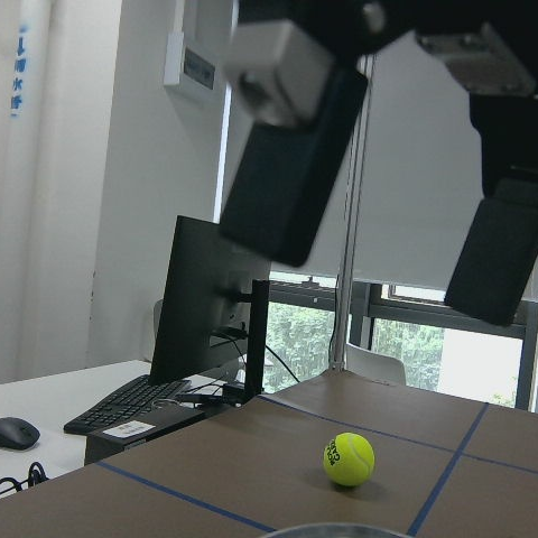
How wide should I open the fingers to get around the ball @ (348, 453), in millimetres? Roughly is fine. Answer: 66 mm
Which of these two is further from the camera: the keyboard @ (128, 402), the ball @ (348, 453)? Answer: The keyboard
